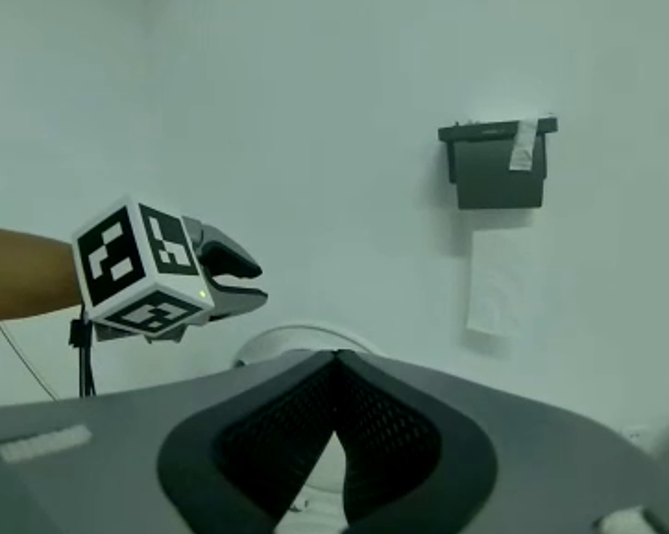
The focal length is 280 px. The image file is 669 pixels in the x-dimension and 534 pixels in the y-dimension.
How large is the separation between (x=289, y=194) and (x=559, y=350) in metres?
0.700

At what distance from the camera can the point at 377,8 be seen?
15.90 inches

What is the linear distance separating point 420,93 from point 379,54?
0.118 meters

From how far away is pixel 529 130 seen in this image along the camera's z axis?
1.000ft

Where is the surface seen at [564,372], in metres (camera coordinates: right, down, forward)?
(0.487, 0.244, 0.492)

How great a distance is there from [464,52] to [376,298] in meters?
0.538

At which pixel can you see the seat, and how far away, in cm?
(283, 340), 45.3 cm

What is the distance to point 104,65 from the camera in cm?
66.9

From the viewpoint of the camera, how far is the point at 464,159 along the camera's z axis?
36.9 centimetres

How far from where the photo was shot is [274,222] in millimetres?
718

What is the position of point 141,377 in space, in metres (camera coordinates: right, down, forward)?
(-0.747, 0.455, 0.958)

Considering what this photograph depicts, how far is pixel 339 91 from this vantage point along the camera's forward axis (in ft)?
1.675

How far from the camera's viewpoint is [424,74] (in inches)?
16.62

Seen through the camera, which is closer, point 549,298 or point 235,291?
point 235,291

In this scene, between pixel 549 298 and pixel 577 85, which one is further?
pixel 549 298

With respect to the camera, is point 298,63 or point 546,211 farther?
point 298,63

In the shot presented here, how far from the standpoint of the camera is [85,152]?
2.311 feet

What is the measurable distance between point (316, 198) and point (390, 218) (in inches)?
7.17
